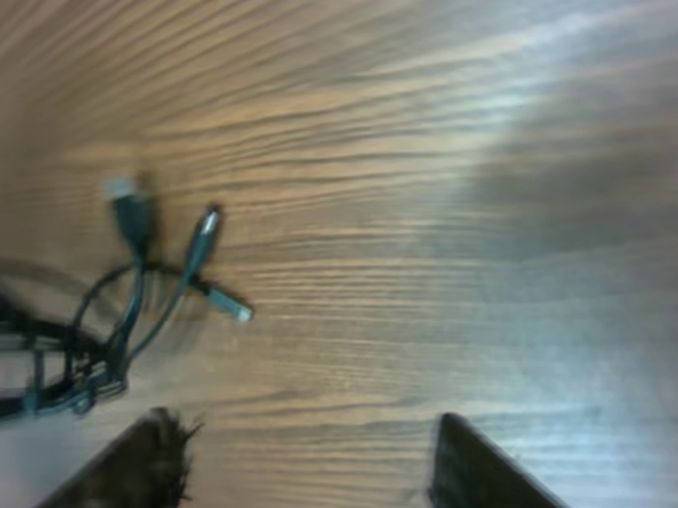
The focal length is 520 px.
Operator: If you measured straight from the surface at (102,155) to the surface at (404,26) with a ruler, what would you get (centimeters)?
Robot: 19.9 cm
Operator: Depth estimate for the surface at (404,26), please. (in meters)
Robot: Approximately 0.214 m.
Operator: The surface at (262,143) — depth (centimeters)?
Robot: Roughly 25.8 cm from the viewpoint.
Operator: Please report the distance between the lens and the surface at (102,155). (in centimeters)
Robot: About 30.7 cm from the camera.
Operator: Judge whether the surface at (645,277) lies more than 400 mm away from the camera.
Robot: No.
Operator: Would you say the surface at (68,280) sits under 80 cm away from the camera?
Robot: Yes.
